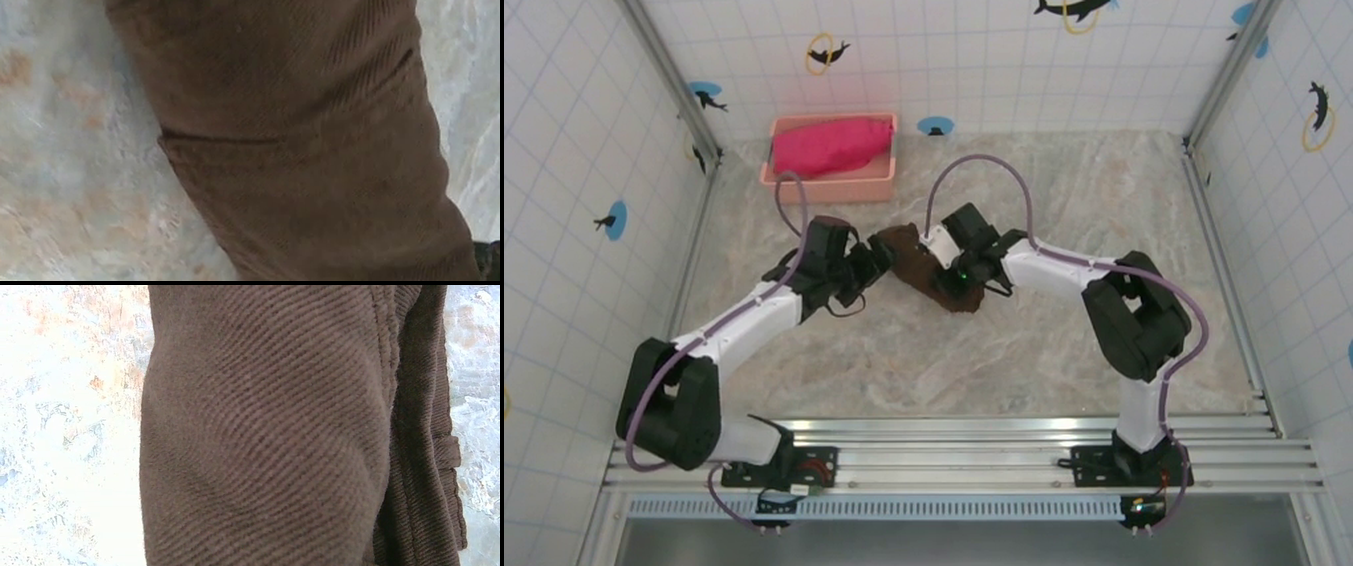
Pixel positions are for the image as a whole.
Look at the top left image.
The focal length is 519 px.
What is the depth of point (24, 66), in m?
0.175
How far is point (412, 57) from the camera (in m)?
0.143
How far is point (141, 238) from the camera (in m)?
0.208
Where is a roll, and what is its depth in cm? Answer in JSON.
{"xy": [292, 78], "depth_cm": 13.1}
